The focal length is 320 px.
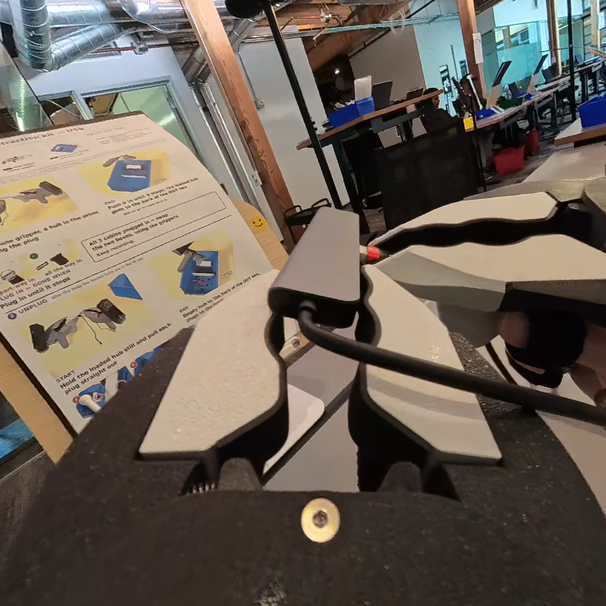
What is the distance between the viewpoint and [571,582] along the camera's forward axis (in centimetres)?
4.5

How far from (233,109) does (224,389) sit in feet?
10.781

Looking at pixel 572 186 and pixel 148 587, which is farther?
pixel 572 186

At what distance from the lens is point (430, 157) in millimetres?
1519

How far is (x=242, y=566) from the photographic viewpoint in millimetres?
46

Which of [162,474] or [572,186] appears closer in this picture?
[162,474]

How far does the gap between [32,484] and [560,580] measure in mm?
2745

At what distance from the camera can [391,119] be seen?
2452mm

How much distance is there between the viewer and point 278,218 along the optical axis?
10.434 feet

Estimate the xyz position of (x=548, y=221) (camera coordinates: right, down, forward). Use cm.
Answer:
(11.1, -3.7, 13.6)

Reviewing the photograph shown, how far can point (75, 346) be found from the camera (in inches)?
13.87

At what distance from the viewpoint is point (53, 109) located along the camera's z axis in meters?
3.397

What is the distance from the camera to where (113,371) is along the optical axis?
14.23 inches

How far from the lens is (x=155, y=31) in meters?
3.380

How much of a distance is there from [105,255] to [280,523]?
15.95 inches

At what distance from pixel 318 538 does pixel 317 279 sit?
2.74 inches

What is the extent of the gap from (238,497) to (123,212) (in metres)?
0.427

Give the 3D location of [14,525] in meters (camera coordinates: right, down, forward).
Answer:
(-1.426, 1.104, 1.758)

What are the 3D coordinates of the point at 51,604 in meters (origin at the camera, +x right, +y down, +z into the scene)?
(-0.032, 0.038, 0.045)

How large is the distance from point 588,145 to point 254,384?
6.526 feet
